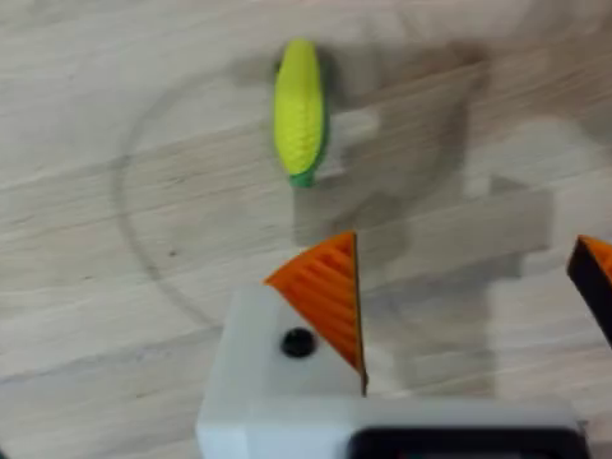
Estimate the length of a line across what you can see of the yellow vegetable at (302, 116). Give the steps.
Physical span: about 9.2 cm
Edges: (302, 38), (302, 186)
Span in pixels = 186 - 38 = 148 px
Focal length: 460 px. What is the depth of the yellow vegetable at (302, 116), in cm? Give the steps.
Depth = focal length * physical span / span in pixels = 460 * 9.2 / 148 = 28.6 cm
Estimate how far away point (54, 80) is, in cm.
31.1
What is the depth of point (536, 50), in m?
0.309
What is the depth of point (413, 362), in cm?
36.5
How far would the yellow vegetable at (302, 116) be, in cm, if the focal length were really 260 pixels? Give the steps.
Depth = focal length * physical span / span in pixels = 260 * 9.2 / 148 = 16.2 cm
